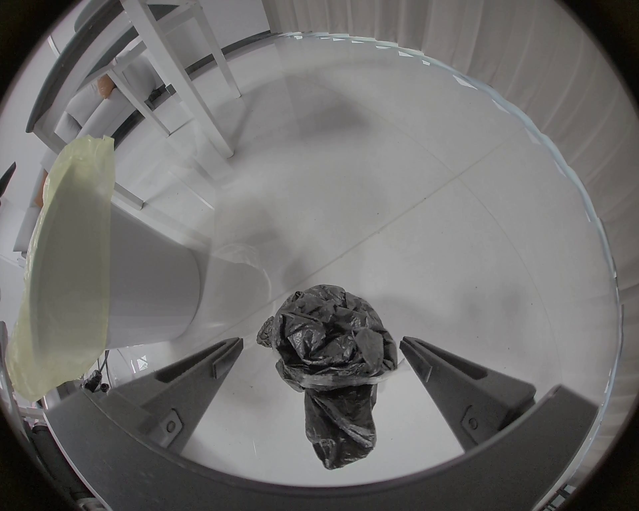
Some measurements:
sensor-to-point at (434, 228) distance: 230 millimetres
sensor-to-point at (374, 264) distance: 228 millimetres
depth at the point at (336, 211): 259 millimetres
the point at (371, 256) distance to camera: 232 millimetres
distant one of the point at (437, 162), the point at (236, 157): the point at (236, 157)
